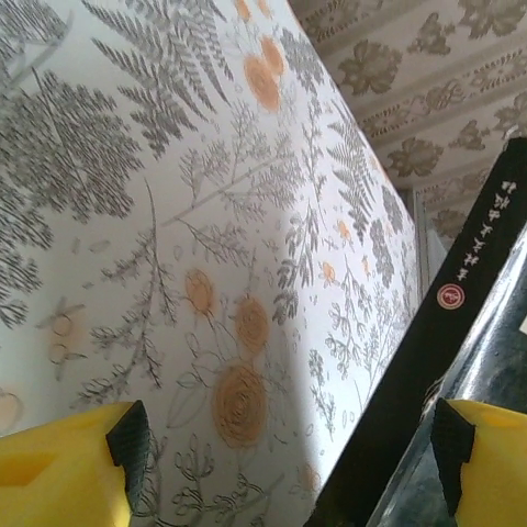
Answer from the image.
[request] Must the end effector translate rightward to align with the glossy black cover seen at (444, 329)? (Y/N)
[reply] Y
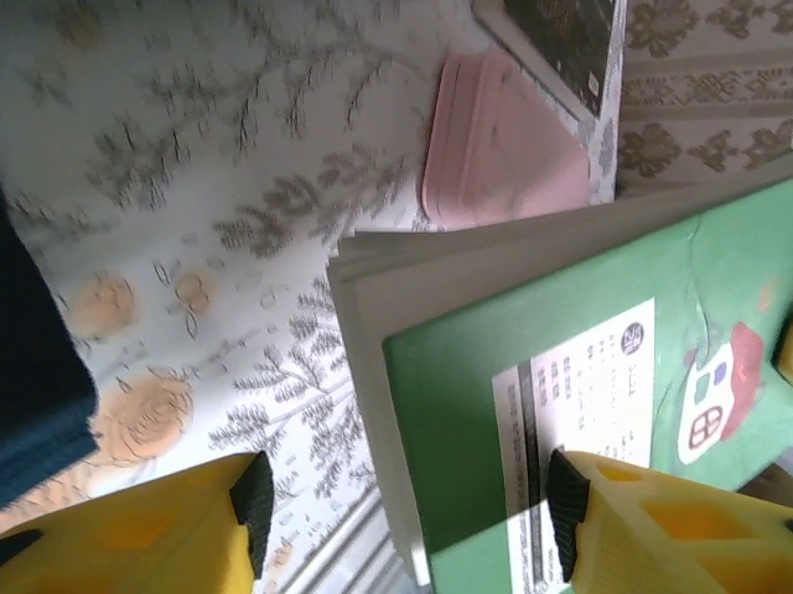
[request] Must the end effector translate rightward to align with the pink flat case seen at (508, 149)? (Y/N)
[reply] Y
